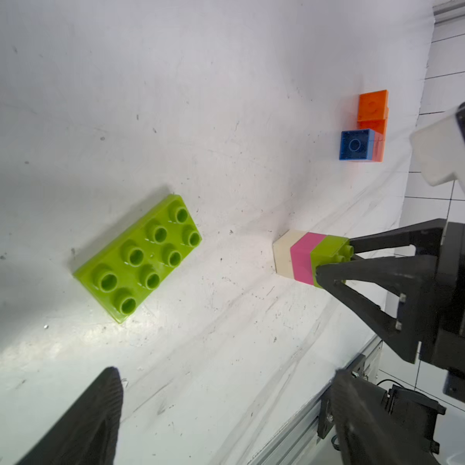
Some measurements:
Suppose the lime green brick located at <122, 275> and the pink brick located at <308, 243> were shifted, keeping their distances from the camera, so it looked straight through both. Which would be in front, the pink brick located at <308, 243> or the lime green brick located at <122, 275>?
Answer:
The lime green brick.
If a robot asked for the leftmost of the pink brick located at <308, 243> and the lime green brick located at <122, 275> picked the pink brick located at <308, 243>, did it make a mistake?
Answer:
Yes.
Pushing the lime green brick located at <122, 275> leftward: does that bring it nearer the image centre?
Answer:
No.
